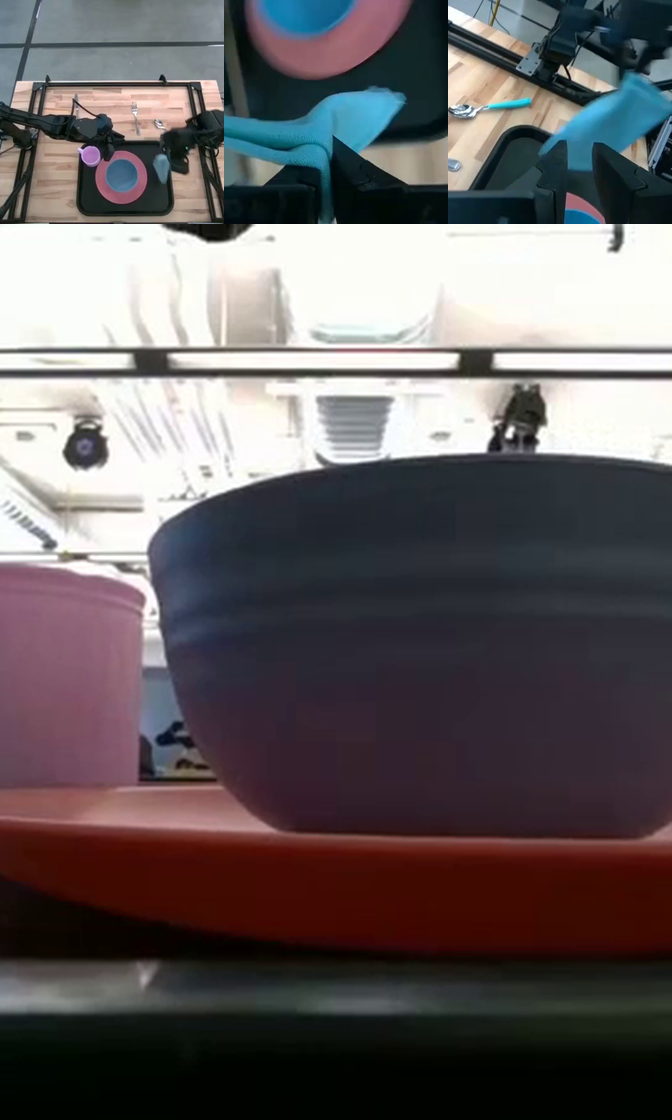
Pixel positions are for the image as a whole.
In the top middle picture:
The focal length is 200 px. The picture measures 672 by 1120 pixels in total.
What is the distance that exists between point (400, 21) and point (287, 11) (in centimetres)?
17.9

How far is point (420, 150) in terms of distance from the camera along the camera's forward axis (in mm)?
327

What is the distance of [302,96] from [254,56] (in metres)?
0.122

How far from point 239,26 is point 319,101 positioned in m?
0.208

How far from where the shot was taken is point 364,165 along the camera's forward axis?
7.4cm

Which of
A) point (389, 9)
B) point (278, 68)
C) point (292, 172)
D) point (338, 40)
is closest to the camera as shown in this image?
point (292, 172)

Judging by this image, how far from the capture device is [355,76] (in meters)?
0.329

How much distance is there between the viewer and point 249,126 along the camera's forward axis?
0.322 ft

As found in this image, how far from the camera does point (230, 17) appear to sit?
14.16 inches

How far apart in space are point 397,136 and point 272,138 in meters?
0.254

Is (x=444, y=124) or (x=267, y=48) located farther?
(x=267, y=48)

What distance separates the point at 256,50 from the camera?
0.359 m

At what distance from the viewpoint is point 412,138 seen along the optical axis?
12.21 inches

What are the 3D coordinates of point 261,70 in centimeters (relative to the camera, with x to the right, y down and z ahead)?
(-13.7, -7.7, 36.1)

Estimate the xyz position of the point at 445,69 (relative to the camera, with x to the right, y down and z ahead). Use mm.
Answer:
(151, -59, 305)

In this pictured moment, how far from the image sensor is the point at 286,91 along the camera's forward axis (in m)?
0.354

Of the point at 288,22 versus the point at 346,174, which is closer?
the point at 346,174
